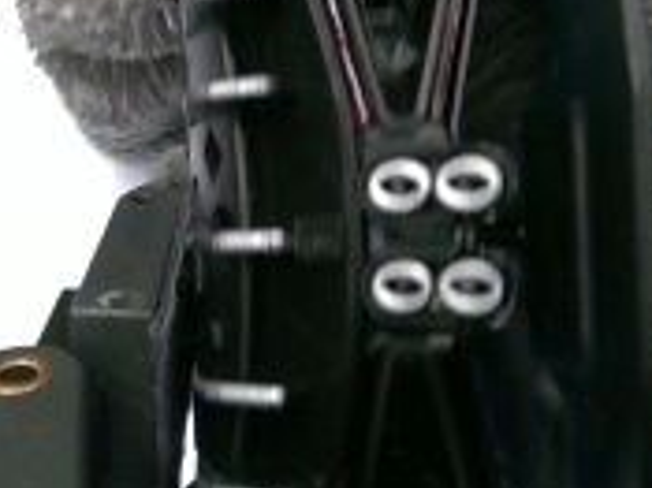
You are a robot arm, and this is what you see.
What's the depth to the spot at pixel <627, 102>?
0.066 meters or so.

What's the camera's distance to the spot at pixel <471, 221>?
Depth: 0.075 meters.

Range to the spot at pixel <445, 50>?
I'd estimate 0.076 meters.

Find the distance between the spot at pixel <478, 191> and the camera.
The depth is 0.074 meters.

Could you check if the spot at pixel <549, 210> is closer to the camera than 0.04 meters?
nope

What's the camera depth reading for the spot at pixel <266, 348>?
The depth is 0.079 meters.

